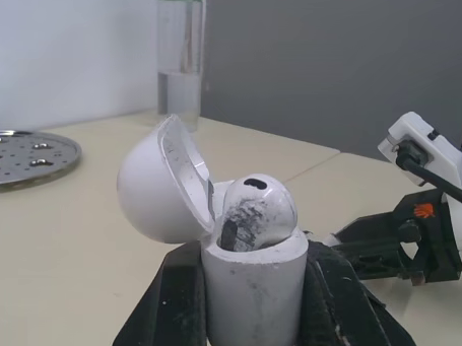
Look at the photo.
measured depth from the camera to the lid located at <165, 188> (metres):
0.073
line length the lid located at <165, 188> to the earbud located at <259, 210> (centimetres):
1.8
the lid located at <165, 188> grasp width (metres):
0.019
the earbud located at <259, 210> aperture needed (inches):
0.6
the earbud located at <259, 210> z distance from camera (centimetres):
7.4
